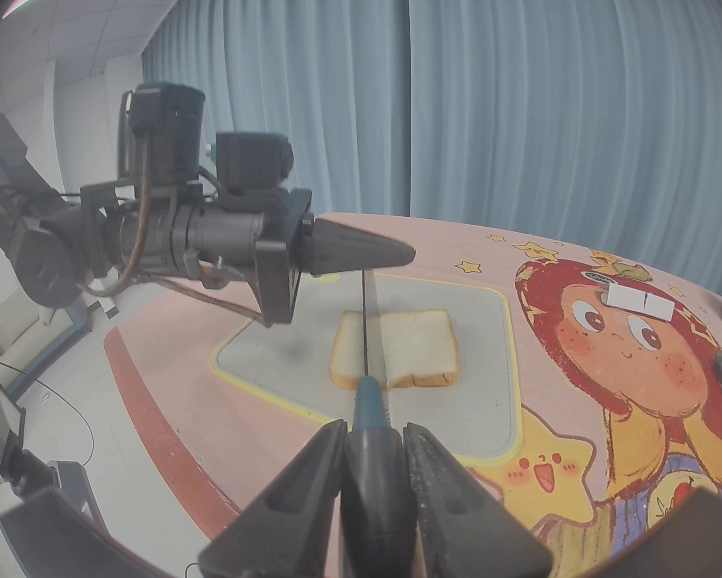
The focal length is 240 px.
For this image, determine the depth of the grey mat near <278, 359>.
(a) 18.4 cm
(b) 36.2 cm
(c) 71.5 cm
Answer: a
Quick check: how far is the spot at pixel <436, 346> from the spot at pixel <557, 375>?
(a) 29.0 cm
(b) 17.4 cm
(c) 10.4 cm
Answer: c
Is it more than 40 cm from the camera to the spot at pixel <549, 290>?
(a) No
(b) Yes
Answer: a
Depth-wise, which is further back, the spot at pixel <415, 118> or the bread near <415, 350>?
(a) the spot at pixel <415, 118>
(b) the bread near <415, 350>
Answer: a
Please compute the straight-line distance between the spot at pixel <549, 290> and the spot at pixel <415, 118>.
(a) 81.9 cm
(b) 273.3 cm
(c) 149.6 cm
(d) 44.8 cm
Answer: a
